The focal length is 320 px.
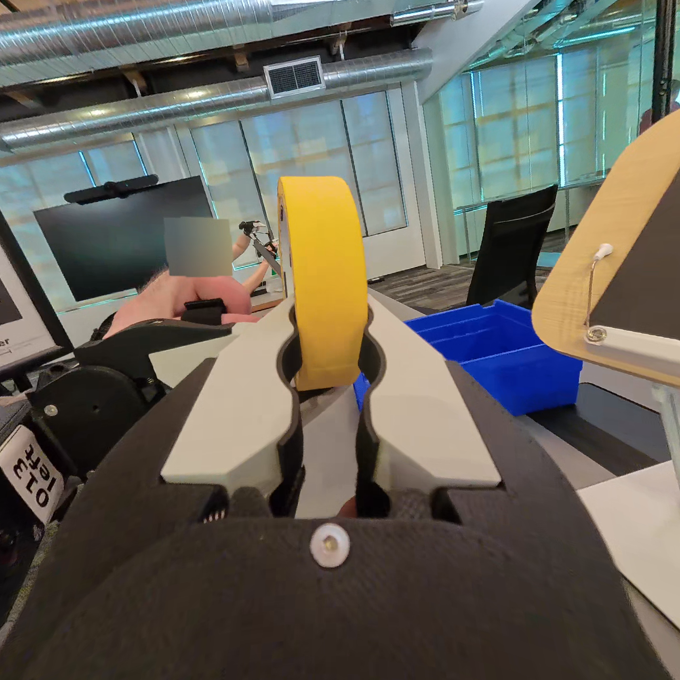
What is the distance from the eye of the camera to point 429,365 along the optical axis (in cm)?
9.3

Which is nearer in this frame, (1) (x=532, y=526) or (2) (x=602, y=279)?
(1) (x=532, y=526)

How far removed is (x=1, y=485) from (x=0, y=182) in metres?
6.235

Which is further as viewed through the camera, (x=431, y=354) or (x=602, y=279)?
(x=602, y=279)

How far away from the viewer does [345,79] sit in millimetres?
3859

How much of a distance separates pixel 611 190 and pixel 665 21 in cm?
152.7

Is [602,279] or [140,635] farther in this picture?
[602,279]

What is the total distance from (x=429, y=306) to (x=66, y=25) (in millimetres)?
3746

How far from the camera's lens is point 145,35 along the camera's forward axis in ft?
7.652

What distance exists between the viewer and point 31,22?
2.093 m

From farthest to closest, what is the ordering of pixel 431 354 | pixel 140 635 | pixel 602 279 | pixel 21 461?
pixel 602 279 → pixel 21 461 → pixel 431 354 → pixel 140 635

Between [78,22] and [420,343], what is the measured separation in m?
3.629

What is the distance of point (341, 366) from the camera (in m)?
0.121

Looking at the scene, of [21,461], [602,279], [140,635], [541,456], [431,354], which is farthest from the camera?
[602,279]

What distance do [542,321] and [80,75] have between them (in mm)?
4829

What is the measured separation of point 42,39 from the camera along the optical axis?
7.042 feet

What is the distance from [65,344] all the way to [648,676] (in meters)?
0.833

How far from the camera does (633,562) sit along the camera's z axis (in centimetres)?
25.7

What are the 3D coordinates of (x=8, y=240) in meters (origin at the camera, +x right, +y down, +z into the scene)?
(-0.607, -0.183, 0.557)

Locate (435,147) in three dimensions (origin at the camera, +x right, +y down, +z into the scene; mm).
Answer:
(1430, -2899, 4708)

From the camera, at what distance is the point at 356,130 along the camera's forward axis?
474.5cm

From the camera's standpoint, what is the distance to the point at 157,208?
322.4 cm

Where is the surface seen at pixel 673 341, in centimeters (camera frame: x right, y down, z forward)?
(19.8, 0.0, 19.7)
